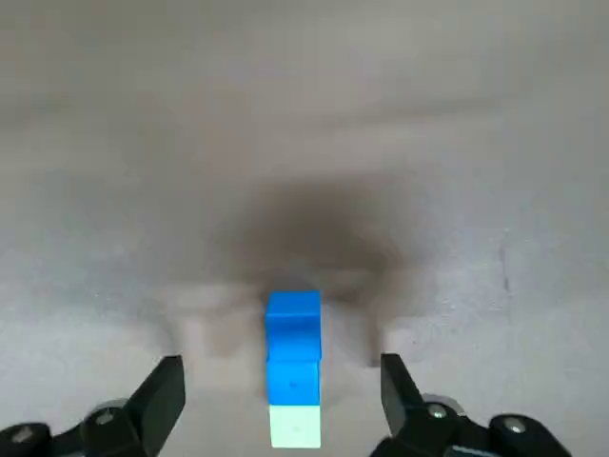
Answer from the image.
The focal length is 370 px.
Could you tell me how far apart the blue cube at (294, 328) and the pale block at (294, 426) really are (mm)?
They're about 39 millimeters apart.
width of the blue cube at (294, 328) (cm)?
Approximately 1.9 centimeters.
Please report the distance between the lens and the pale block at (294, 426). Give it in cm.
It's about 13.7 centimeters away.
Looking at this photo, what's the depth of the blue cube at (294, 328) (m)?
I'd estimate 0.129 meters.
